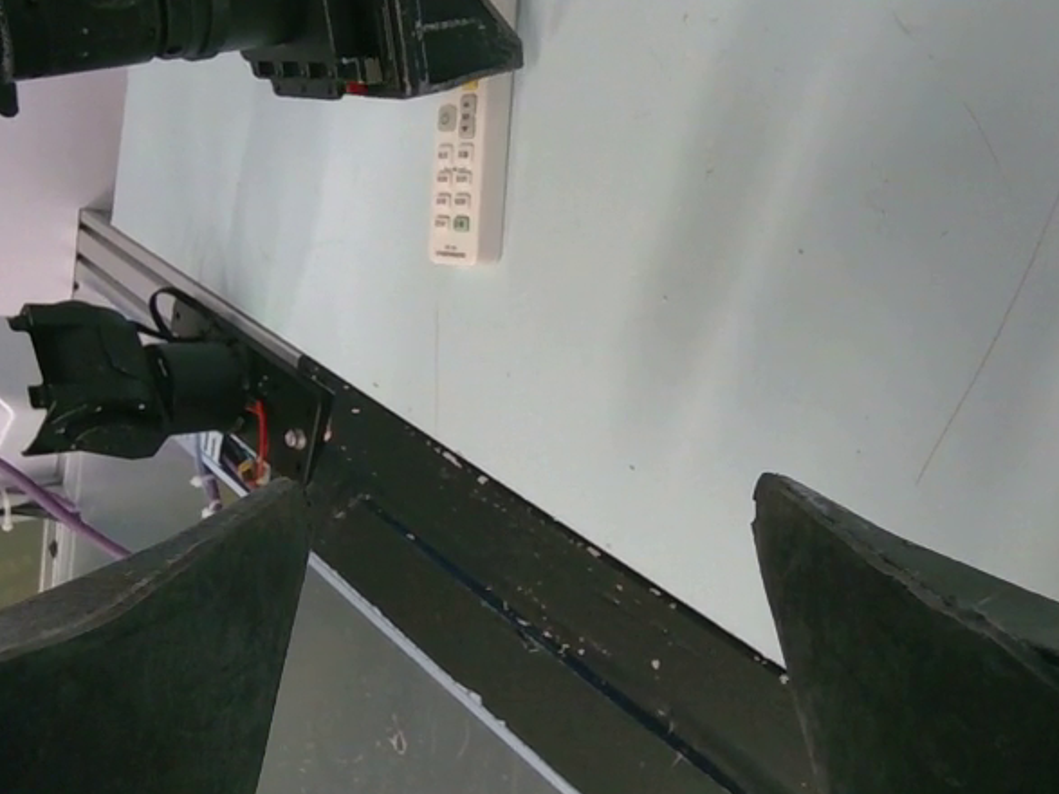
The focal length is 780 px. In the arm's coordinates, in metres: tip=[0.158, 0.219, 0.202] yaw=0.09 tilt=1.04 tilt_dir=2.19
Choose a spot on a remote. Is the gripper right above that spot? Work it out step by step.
Remote: at (471, 120)
Spot straight below the gripper: (859, 428)
Gap right in the picture ≈ -0.181 m
Gap up in the picture ≈ 0.145 m
Picture right, in the arm's axes = (cos(yaw), sin(yaw)) = (cos(0.09), sin(0.09)) = (0.996, 0.090)
Picture up, in the arm's axes = (-sin(yaw), cos(yaw)) = (-0.090, 0.996)
Move = gap right × picture right + gap up × picture up = -0.181 × (0.996, 0.090) + 0.145 × (-0.090, 0.996) = (-0.193, 0.128) m
Target = tip + move = (0.158, 0.219) + (-0.193, 0.128) = (-0.035, 0.347) m
Distance to move = √((-0.193)² + 0.128²) = 0.232 m
Lined up (within 0.02 m)? 0.232 ≥ 0.02, so no
